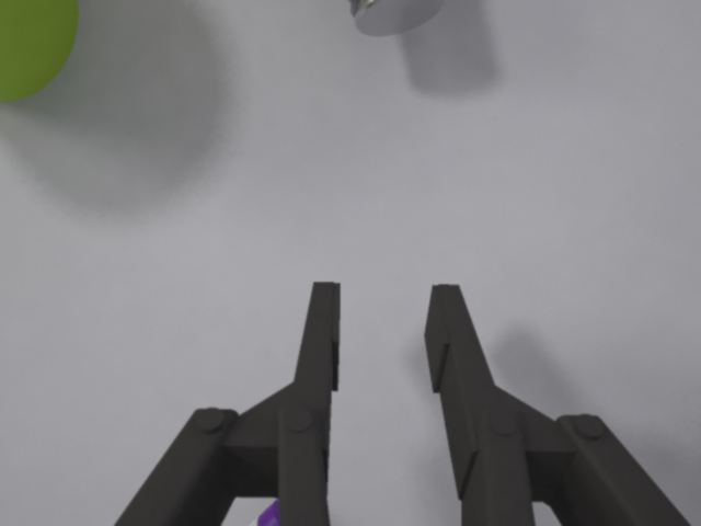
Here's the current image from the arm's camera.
How far must the fingertips go to be at the spot at x=651, y=208?
92 mm
The spot at x=18, y=359 right of the gripper? (Y/N)
N
The spot at x=390, y=250 — how far ahead of the fingertips along the approach axis?
40 mm
